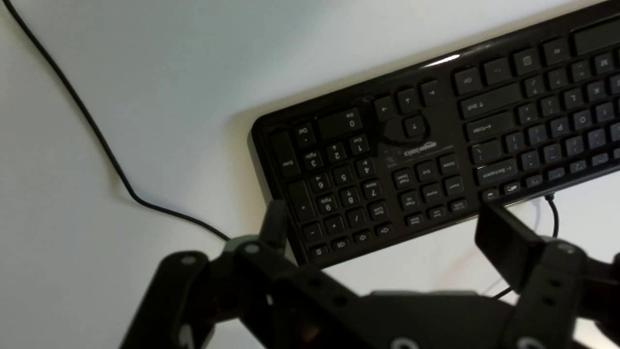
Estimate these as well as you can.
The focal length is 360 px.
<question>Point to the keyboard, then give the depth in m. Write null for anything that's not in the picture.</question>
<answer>[343, 174], 0.281 m</answer>
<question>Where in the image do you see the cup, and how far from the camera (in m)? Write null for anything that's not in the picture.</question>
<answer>null</answer>
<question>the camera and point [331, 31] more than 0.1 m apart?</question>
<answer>Yes</answer>
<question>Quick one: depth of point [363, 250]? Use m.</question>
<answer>About 0.298 m</answer>
